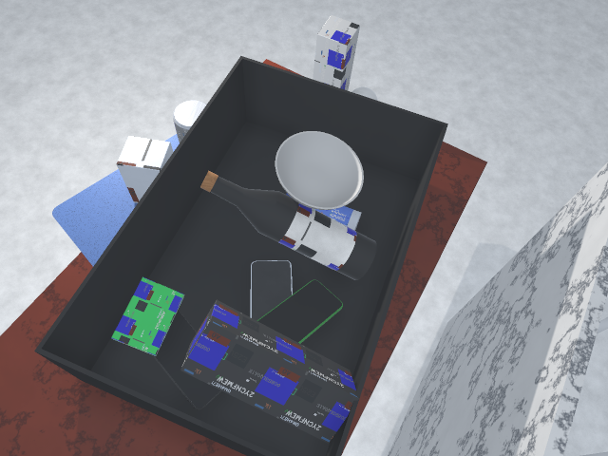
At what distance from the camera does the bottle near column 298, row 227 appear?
75.0 centimeters
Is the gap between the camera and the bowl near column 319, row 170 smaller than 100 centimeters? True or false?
true
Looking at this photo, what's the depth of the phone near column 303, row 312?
78.7 centimeters
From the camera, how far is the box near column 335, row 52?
91.3 centimeters
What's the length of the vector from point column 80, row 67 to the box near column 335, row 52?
172.4 centimeters
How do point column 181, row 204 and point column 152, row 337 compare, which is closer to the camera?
point column 152, row 337
